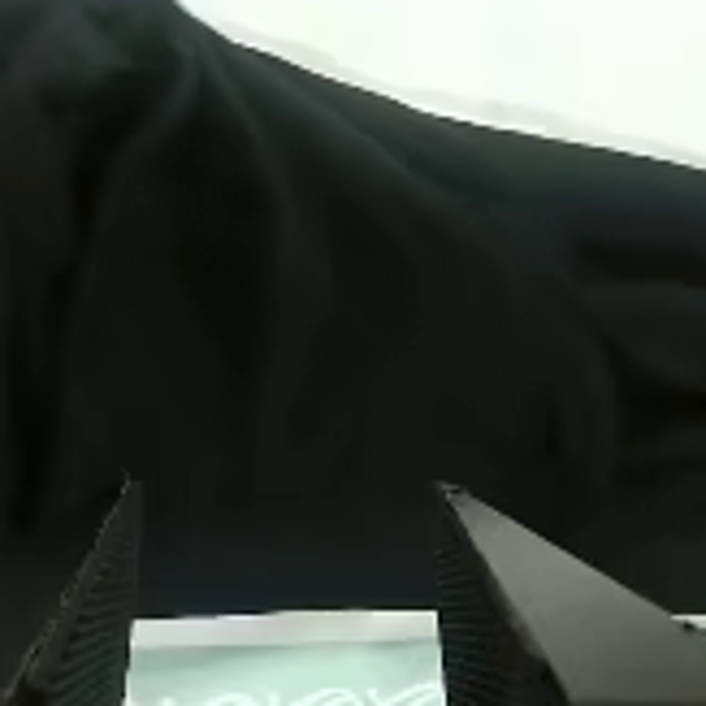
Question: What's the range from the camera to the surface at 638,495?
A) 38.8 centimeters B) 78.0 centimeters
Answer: A) 38.8 centimeters

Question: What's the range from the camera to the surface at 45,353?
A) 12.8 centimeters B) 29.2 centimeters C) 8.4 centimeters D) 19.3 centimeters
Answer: B) 29.2 centimeters

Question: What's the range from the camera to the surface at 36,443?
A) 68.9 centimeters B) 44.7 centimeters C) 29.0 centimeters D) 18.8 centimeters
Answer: C) 29.0 centimeters

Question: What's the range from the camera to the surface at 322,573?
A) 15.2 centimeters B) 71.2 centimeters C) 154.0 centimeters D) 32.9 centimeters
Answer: D) 32.9 centimeters

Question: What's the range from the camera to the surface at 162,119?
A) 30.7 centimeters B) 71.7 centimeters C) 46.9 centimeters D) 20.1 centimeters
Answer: A) 30.7 centimeters

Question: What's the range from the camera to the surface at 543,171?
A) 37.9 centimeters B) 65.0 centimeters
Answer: A) 37.9 centimeters

